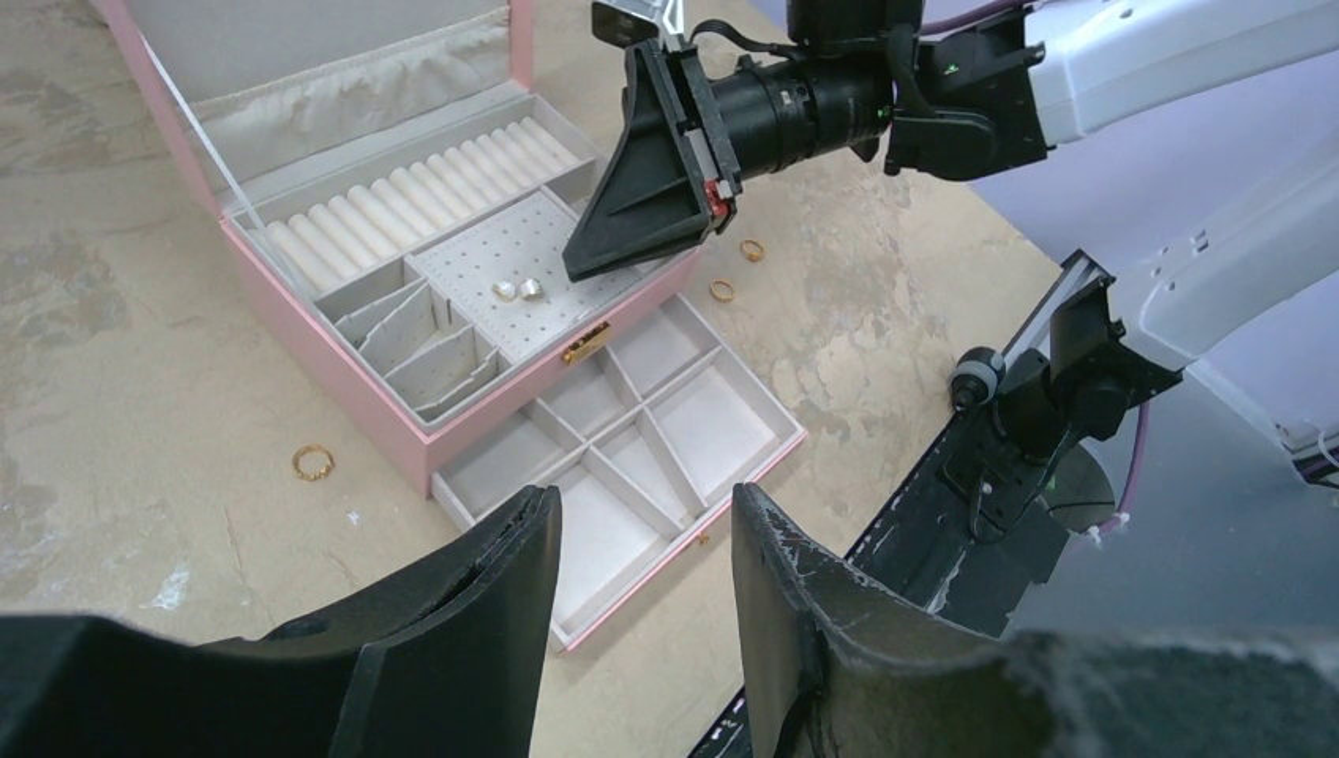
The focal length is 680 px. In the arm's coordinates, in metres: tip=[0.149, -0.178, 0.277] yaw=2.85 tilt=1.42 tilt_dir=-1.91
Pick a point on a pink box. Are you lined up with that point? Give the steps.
Pink box: pixel (392, 177)
Spot straight below the gripper: (516, 693)
Error right in the image: about -0.123 m
Error up in the image: about 0.281 m
Image right, in the arm's axes = (cos(yaw), sin(yaw)) = (cos(2.85), sin(2.85)) = (-0.958, 0.287)
Image up, in the arm's axes = (-sin(yaw), cos(yaw)) = (-0.287, -0.958)
Move = error right * image right + error up * image up = -0.123 * (-0.958, 0.287) + 0.281 * (-0.287, -0.958) = (0.037, -0.304) m
New position = tip + move = (0.149, -0.178) + (0.037, -0.304) = (0.186, -0.482) m
Length of the move = sqrt(0.037^2 + (-0.304)^2) = 0.306 m
Lined up (within 0.02 m)? 0.306 >= 0.02, so no
